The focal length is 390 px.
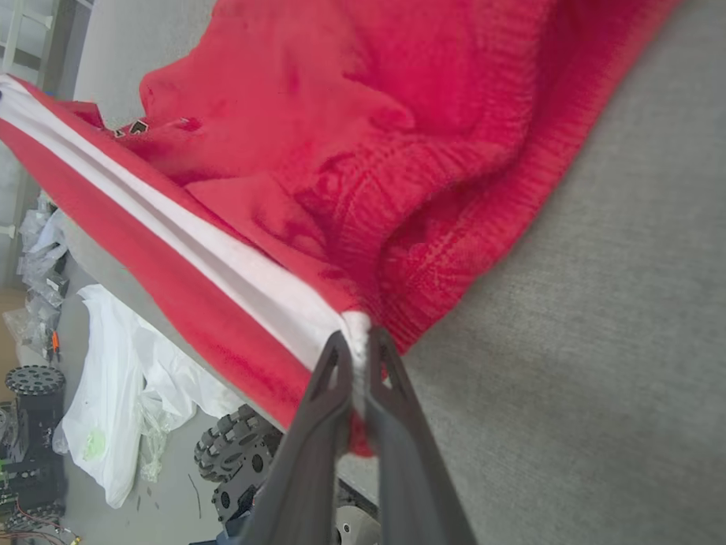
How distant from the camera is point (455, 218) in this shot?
12.6 cm

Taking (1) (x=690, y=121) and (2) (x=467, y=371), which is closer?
(1) (x=690, y=121)

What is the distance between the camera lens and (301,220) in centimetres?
14.0

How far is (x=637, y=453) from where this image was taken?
9.9cm

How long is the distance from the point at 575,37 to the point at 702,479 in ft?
0.40

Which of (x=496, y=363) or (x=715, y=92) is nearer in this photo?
(x=715, y=92)

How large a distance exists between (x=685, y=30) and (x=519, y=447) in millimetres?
123

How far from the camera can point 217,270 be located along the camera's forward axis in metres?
0.14

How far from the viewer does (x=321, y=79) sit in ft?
0.54

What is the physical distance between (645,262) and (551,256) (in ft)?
0.08

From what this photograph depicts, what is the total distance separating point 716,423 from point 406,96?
13.3 centimetres

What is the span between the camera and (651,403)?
0.321 ft

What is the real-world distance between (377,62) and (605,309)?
117 mm

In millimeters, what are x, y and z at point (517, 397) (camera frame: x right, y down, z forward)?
(49, 40, 121)

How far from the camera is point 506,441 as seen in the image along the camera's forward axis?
122mm

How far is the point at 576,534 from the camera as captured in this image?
0.11m

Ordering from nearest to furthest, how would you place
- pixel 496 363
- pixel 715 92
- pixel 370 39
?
pixel 715 92 < pixel 496 363 < pixel 370 39

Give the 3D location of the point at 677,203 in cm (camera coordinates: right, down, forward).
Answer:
(7.8, -1.7, 9.9)

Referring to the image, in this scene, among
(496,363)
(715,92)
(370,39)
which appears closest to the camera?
(715,92)

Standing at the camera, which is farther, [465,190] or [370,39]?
[370,39]

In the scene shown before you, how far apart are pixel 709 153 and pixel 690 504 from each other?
0.283 feet

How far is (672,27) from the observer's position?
0.341 ft

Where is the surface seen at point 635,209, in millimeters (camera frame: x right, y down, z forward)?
(72, -17, 104)
